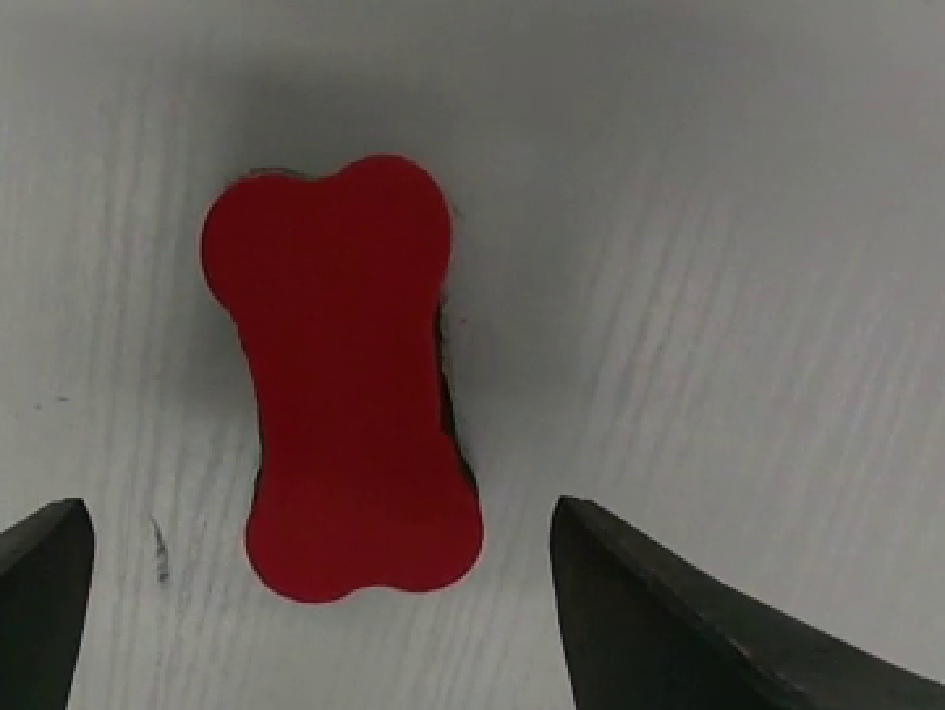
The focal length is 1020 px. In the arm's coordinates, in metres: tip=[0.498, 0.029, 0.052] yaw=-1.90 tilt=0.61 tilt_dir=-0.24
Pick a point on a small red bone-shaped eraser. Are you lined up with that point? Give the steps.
Small red bone-shaped eraser: pixel (346, 375)
Going straight down, the gripper lands at: (325, 478)
Error right in the picture ≈ 0.003 m
Error up in the picture ≈ 0.018 m
Picture right, in the arm's axes = (cos(yaw), sin(yaw)) = (cos(-1.90), sin(-1.90)) = (-0.323, -0.946)
Picture up, in the arm's axes = (-sin(yaw), cos(yaw)) = (0.946, -0.323)
Move = error right × picture right + error up × picture up = 0.003 × (-0.323, -0.946) + 0.018 × (0.946, -0.323) = (0.016, -0.009) m
Target = tip + move = (0.498, 0.029) + (0.016, -0.009) = (0.514, 0.020) m
Length of the move = √(0.016² + (-0.009)²) = 0.018 m
Lined up (within 0.02 m)? 0.018 < 0.02, so yes
